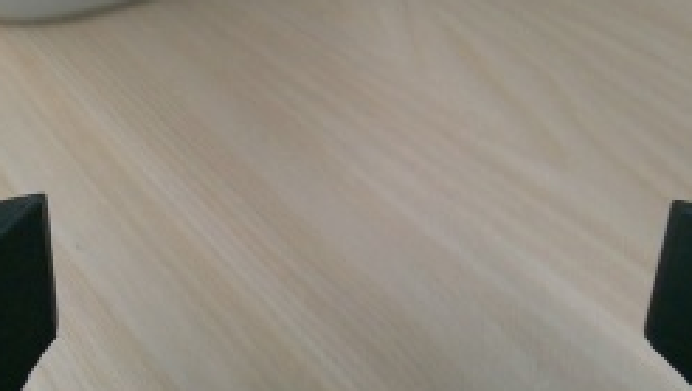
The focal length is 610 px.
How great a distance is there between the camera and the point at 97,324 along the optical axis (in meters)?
0.160

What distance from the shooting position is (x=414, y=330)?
0.553 ft

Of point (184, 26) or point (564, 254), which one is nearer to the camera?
point (564, 254)

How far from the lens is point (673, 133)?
210mm

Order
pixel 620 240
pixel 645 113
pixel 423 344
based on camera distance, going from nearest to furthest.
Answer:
pixel 423 344, pixel 620 240, pixel 645 113

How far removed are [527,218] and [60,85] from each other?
15.7 centimetres

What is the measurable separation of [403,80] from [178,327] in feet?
0.364

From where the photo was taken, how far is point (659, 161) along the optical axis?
0.204 metres

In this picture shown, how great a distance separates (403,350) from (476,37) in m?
0.119

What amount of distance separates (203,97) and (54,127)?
0.162 feet

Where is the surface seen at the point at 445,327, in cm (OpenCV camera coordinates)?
(2.6, 3.5, 17.0)

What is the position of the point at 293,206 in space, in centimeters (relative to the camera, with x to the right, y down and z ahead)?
(-1.6, 0.3, 18.4)

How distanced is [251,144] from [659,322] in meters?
0.129

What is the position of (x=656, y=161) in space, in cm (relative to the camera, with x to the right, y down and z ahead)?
(9.8, -1.1, 20.4)

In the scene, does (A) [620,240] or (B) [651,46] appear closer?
(A) [620,240]

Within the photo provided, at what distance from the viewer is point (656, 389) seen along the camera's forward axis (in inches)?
6.56

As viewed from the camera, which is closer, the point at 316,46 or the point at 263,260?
the point at 263,260

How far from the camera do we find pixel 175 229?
176mm

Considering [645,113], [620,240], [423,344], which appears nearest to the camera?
[423,344]

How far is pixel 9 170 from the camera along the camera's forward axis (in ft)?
0.588

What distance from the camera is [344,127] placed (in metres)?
0.200

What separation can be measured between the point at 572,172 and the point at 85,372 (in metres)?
0.154

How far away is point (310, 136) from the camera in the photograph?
7.75 inches
